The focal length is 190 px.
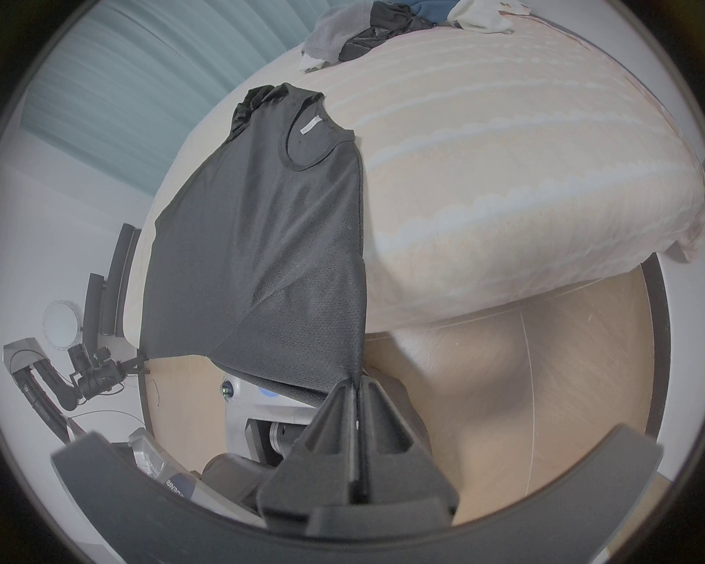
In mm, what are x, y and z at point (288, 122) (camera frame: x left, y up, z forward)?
(91, 229, 215)

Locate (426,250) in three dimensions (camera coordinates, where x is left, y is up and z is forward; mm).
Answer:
(-52, 22, 129)

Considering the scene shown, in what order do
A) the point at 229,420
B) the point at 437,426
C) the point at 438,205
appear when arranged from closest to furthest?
1. the point at 438,205
2. the point at 229,420
3. the point at 437,426

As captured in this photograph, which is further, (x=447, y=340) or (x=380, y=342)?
(x=380, y=342)

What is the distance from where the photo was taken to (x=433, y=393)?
1.460 ft

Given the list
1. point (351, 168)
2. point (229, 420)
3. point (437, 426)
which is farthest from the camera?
point (437, 426)

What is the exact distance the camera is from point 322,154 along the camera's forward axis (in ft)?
0.566

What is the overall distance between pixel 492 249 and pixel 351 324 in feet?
0.376

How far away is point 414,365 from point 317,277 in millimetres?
462

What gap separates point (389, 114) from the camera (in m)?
0.159

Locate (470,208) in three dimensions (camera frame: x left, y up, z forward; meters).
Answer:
(-0.083, 0.051, 0.115)

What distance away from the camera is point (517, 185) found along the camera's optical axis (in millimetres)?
101

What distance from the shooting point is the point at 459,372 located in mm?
433

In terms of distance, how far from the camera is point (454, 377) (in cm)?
43.5

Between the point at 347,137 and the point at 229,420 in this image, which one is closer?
the point at 347,137

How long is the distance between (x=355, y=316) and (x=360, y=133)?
0.184 m

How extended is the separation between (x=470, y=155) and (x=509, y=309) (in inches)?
18.92

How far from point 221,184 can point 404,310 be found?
13.62 inches

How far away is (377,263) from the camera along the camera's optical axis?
139 mm

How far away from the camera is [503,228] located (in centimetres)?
11.1

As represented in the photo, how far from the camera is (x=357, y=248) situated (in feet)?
0.437

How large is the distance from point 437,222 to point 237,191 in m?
0.268

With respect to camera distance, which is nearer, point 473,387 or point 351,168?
point 351,168
